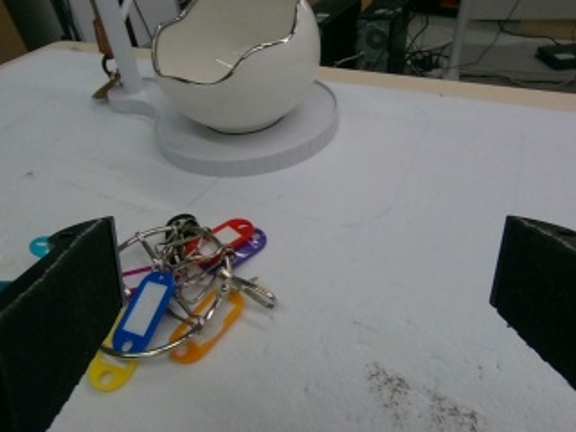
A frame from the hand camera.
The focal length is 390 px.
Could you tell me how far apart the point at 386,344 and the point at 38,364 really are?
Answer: 163 mm.
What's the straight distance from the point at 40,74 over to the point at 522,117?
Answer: 566 mm.
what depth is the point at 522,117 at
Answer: 335 mm.
